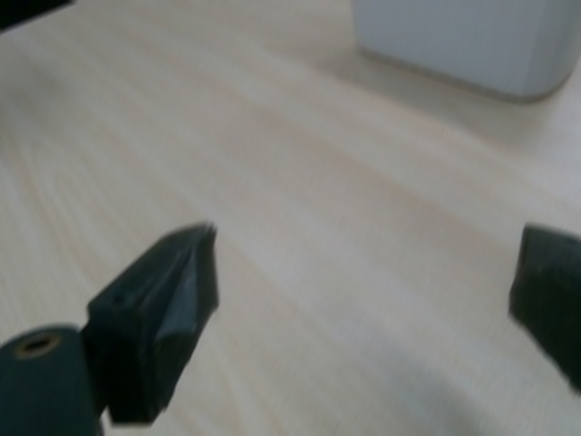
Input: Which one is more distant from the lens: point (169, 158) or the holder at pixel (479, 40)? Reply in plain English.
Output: Between point (169, 158) and the holder at pixel (479, 40), the one lying at greater depth is point (169, 158).
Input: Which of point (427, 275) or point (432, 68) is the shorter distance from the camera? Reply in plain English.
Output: Between point (432, 68) and point (427, 275), the nearer to the camera turns out to be point (427, 275).
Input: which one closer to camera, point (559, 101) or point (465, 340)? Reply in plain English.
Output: Between point (559, 101) and point (465, 340), the one closer to the camera is point (465, 340).
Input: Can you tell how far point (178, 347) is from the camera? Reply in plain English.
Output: The depth of point (178, 347) is 8.0 centimeters.
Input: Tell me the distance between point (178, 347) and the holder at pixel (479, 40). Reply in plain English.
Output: Measured in 3D, the distance from point (178, 347) to the holder at pixel (479, 40) is 21.8 centimeters.
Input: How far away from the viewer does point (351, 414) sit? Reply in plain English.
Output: The camera is separated from point (351, 414) by 13.8 centimeters.
